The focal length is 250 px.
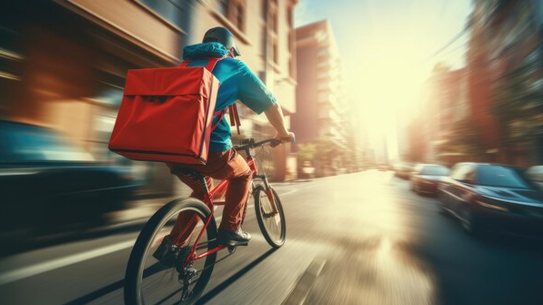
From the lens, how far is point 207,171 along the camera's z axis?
1.79 metres

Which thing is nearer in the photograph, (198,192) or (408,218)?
(198,192)

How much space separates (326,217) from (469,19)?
14.3 metres

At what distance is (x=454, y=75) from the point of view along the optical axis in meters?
23.2

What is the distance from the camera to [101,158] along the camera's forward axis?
682 centimetres

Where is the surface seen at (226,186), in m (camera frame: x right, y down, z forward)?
(-0.42, 0.31, 2.28)

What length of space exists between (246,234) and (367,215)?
3.79 metres

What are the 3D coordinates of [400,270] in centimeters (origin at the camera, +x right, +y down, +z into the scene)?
(126, 115, 239)

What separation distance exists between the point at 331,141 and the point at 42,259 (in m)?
32.2

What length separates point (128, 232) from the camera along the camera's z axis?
11.9ft

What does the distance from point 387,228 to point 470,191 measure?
160cm

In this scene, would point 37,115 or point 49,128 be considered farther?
point 37,115

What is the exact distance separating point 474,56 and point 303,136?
2978cm

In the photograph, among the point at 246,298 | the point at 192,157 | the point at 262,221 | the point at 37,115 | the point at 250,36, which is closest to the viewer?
the point at 192,157

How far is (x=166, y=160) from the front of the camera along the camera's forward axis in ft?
4.61

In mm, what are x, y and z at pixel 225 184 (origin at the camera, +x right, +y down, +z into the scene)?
(-419, 287, 2246)

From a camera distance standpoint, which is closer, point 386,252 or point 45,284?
point 45,284

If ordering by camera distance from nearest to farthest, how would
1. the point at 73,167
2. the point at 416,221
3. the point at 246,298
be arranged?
the point at 246,298, the point at 73,167, the point at 416,221

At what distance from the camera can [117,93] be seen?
291 inches

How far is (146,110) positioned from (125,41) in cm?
658

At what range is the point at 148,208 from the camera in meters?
5.81

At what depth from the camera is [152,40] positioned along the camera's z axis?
7358 mm

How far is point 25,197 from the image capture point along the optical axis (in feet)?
8.64
